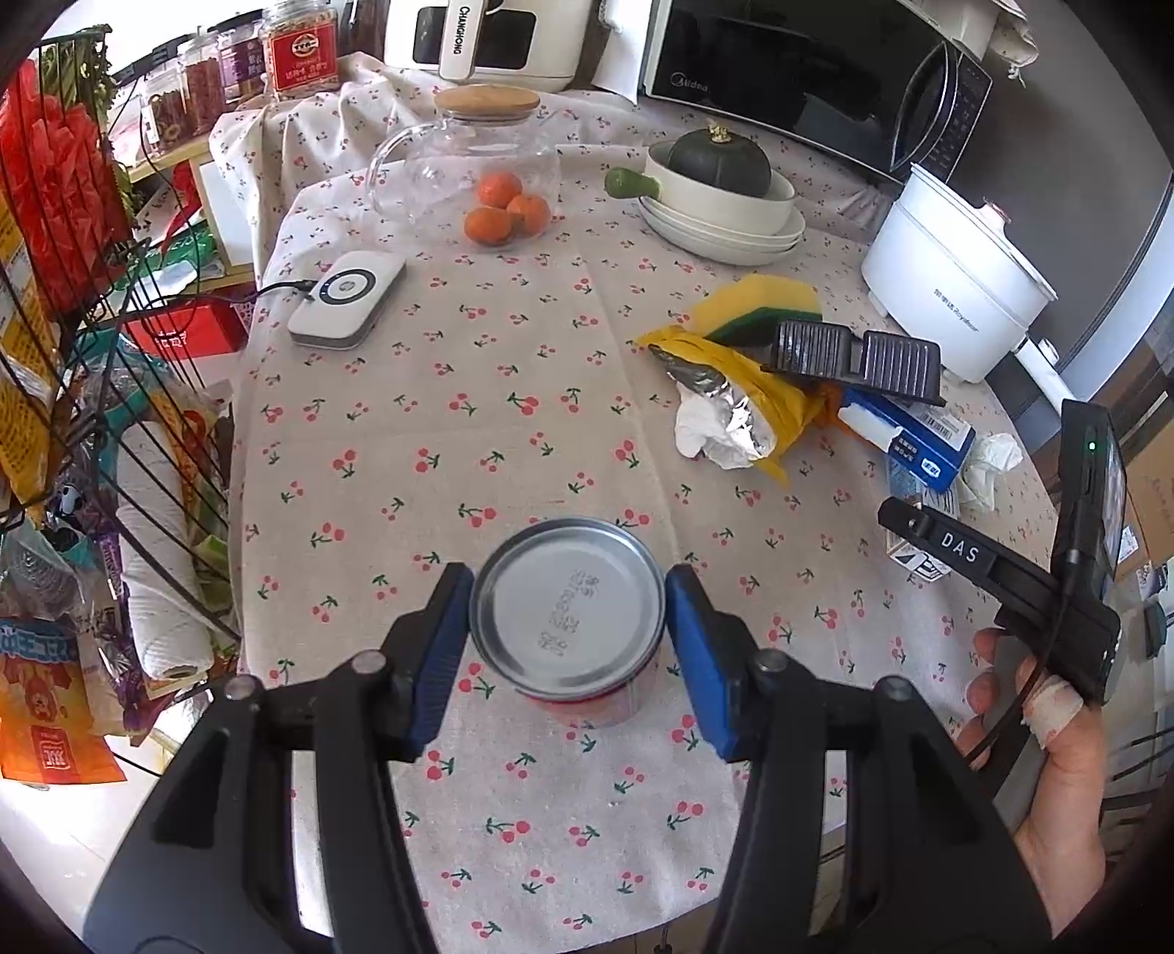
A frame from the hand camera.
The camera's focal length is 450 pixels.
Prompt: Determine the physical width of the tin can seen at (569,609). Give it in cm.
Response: 4.8 centimeters

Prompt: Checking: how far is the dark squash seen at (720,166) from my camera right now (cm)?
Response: 31.9 centimeters

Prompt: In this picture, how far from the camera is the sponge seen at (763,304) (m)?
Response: 0.240 meters

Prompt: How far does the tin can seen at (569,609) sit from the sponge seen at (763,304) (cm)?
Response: 22.0 centimeters

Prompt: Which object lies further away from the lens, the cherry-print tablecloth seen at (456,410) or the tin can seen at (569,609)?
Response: the cherry-print tablecloth

